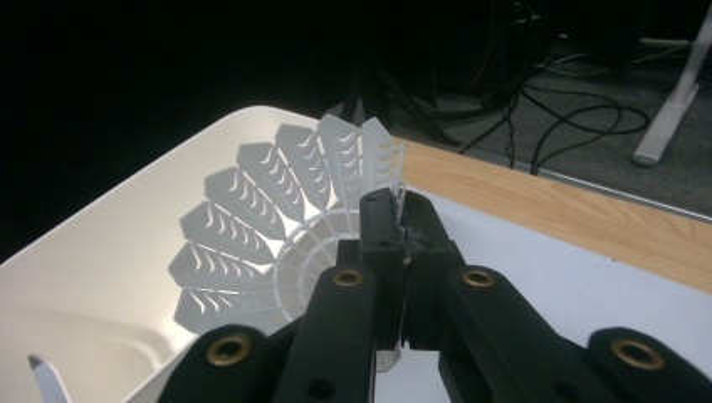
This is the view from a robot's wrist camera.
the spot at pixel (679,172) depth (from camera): 4 ft
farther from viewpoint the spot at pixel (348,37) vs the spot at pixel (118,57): the spot at pixel (348,37)
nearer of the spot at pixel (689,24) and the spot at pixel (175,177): the spot at pixel (175,177)
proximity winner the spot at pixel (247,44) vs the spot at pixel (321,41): the spot at pixel (247,44)
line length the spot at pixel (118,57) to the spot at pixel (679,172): 6 ft
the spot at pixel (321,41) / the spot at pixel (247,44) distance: 1 ft
